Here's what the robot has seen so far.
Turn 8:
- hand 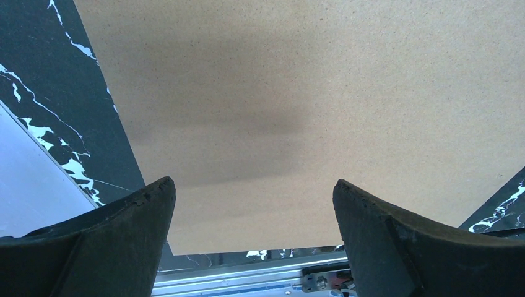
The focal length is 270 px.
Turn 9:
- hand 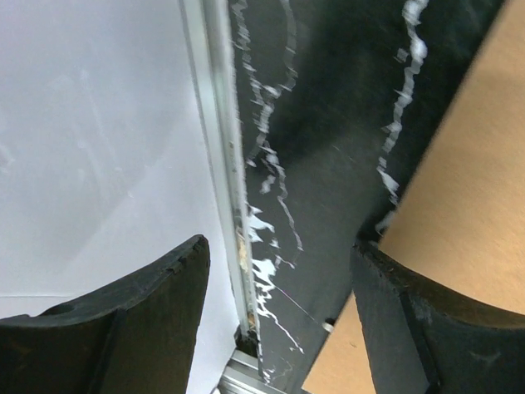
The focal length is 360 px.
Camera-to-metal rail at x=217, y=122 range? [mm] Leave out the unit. 207
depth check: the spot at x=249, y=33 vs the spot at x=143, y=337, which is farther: spot at x=249, y=33
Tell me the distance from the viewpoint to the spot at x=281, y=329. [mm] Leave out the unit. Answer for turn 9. 230
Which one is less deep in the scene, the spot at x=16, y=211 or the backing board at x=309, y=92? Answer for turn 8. backing board at x=309, y=92
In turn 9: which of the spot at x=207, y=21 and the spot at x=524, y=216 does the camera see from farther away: spot at x=207, y=21
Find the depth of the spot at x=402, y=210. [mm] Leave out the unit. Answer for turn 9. 122
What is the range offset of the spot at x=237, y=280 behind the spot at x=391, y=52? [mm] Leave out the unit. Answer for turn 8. 210
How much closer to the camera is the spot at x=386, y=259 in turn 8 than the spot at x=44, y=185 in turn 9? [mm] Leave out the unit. 39
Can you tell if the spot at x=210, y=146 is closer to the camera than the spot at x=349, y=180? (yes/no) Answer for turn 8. Yes.
